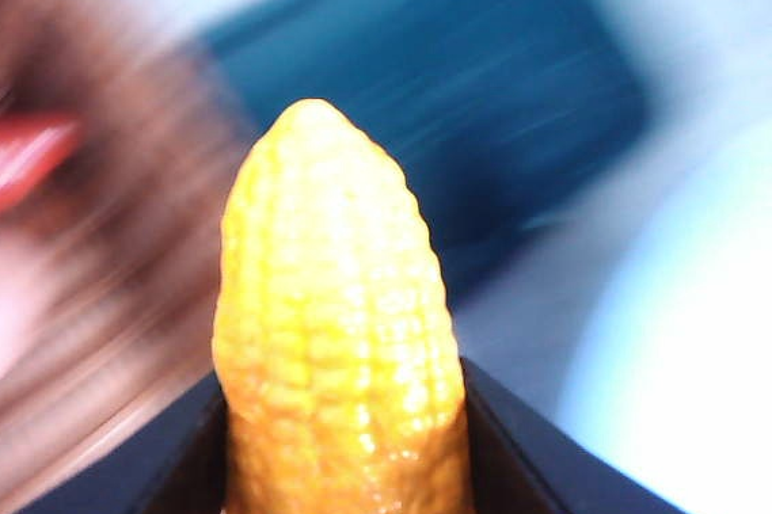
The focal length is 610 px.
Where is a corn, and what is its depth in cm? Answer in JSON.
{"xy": [341, 365], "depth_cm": 9.6}
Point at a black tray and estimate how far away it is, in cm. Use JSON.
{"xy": [447, 106], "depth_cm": 32.1}
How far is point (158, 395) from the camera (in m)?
0.247
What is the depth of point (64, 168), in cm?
24.2
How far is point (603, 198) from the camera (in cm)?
34.5
